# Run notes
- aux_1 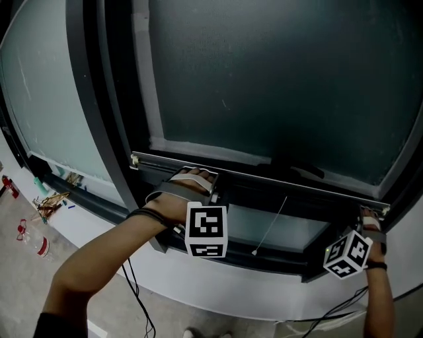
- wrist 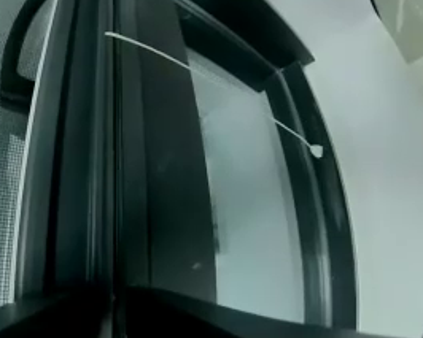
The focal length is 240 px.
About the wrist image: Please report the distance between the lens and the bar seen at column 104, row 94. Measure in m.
0.121 meters.
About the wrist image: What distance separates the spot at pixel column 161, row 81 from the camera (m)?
0.156 meters.
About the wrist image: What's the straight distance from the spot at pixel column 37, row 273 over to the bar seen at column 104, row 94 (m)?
0.101 meters.
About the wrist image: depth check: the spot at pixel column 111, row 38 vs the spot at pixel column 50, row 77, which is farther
The spot at pixel column 111, row 38.
